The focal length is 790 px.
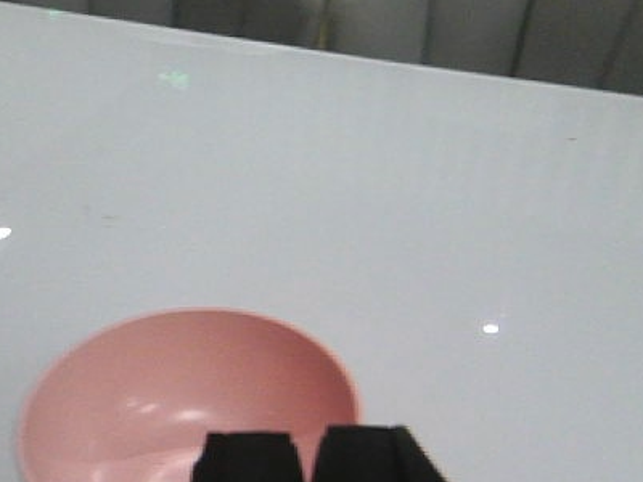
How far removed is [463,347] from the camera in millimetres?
448

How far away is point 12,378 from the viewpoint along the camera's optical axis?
1.309 feet

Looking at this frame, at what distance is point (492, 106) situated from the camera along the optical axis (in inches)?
29.76

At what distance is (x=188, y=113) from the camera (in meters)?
0.703

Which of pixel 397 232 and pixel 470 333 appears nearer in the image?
pixel 470 333

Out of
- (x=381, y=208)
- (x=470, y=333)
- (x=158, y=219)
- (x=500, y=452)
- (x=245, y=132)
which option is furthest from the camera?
(x=245, y=132)

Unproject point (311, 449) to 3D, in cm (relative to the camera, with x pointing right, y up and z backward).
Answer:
(-0.5, -9.4, -35.2)

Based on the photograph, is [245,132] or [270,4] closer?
[245,132]

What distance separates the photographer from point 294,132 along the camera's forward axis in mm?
684

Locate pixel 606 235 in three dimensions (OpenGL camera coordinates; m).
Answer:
(0.200, 0.004, -0.569)

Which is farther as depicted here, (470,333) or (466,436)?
(470,333)

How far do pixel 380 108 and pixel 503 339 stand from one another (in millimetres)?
338

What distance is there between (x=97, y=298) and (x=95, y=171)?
0.168 m

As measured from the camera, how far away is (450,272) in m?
0.513

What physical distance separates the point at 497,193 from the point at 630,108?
0.790ft

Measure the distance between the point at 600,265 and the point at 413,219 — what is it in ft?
0.418

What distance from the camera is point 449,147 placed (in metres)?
0.678

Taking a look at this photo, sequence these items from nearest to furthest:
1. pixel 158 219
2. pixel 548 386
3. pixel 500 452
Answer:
1. pixel 500 452
2. pixel 548 386
3. pixel 158 219

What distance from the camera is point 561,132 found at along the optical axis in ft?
2.344

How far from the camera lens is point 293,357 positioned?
36.3 centimetres

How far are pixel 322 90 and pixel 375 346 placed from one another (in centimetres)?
38.3

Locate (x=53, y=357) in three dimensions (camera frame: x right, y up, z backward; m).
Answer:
(-0.142, -0.062, -0.415)

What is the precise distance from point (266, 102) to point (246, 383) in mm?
413
